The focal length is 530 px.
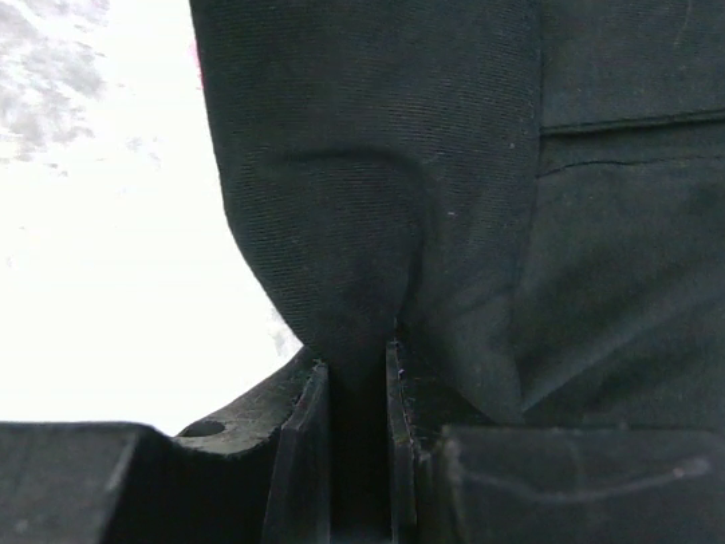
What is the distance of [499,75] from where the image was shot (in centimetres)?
13.5

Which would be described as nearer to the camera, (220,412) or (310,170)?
(220,412)

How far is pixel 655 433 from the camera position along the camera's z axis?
3.3 centimetres

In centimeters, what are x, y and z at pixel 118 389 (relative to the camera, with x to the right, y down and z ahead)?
(-8.7, 4.2, 19.1)

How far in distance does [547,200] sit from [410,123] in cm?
4.7

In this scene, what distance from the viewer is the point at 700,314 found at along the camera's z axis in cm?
15.2

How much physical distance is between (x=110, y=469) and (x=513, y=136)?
13.1 centimetres

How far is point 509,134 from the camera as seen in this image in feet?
0.46

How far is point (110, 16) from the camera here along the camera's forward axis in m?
0.16

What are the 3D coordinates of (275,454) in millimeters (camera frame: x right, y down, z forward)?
(-10, 22, 64)

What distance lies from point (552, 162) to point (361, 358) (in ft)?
0.26

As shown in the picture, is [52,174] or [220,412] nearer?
[220,412]

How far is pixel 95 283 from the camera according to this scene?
18.1 cm

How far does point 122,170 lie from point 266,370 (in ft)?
0.26

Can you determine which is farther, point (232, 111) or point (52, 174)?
point (52, 174)

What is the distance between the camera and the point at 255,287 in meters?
0.18

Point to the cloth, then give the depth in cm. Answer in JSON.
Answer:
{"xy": [373, 164], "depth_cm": 13.3}

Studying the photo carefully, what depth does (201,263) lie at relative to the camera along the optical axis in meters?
0.18
